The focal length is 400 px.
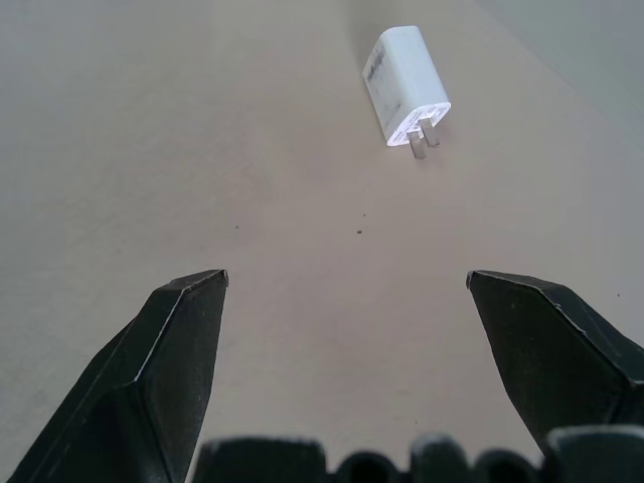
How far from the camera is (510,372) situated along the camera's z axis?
0.277 ft

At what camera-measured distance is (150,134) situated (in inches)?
7.15

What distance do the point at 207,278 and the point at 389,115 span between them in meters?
0.150

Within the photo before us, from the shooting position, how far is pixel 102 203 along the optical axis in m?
0.169

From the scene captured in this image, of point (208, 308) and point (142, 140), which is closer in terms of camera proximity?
point (208, 308)

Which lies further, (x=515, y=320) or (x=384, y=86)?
(x=384, y=86)

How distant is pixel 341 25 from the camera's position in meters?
0.227

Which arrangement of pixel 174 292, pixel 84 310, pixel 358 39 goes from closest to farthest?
pixel 174 292 < pixel 84 310 < pixel 358 39

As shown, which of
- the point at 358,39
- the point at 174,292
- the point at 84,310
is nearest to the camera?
the point at 174,292

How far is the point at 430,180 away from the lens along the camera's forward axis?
8.53 inches

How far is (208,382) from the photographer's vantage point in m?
0.087

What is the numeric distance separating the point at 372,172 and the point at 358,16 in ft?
0.325

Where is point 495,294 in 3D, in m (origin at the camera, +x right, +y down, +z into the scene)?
(0.041, 0.012, 0.091)

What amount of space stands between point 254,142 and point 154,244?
0.220ft

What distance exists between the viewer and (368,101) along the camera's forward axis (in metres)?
0.221

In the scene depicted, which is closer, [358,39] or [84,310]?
[84,310]

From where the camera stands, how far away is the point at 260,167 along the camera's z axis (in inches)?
7.49

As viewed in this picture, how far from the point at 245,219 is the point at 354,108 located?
9.0cm

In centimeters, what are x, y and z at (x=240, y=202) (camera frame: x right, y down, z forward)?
(-3.5, -1.8, 18.3)

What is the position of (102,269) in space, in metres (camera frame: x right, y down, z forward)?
(-0.089, 0.012, 0.164)

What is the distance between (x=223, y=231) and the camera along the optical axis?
6.95 inches

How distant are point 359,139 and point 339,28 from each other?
70mm

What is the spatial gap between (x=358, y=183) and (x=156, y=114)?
0.102 m
